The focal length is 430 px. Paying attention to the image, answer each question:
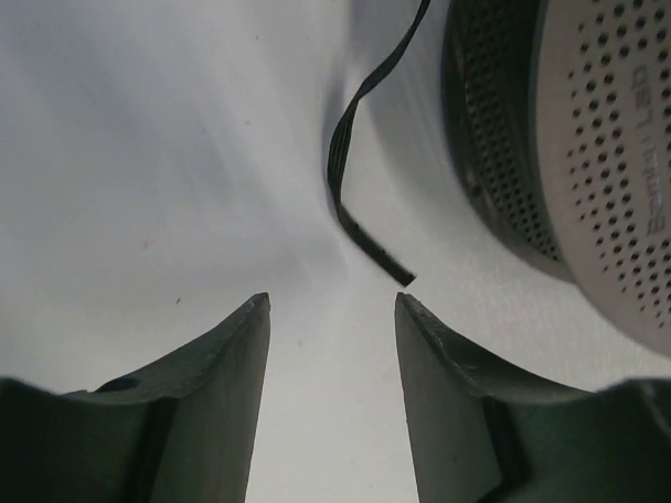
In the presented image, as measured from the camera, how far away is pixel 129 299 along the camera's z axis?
0.177 metres

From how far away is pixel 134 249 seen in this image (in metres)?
0.170

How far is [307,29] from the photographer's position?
0.150 m

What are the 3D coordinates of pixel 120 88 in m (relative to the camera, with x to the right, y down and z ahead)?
(-0.075, -0.057, 0.150)

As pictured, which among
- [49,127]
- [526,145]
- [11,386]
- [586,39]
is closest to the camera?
[11,386]

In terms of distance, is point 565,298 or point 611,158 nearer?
point 611,158

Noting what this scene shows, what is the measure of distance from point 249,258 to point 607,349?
183 millimetres

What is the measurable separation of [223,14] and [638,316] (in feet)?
0.536

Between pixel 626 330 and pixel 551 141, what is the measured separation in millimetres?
66

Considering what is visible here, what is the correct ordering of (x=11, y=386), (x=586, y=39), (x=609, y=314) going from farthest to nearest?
(x=609, y=314) → (x=586, y=39) → (x=11, y=386)

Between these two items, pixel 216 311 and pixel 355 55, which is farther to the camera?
pixel 216 311

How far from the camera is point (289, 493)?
8.84 inches

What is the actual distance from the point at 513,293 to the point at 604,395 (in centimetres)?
16.8

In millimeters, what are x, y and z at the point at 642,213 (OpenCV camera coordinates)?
(83, -10, 116)

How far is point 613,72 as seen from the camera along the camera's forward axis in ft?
0.334

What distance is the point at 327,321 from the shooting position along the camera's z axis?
0.191 m

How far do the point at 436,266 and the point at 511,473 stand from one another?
0.133 m

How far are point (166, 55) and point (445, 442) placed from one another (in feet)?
0.481

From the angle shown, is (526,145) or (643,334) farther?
(526,145)

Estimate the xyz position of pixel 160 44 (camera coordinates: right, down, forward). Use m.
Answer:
(-0.060, -0.071, 0.146)

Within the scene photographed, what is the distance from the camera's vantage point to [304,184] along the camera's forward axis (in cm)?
16.9

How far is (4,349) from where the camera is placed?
17.8 cm

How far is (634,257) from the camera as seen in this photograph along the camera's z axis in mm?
121
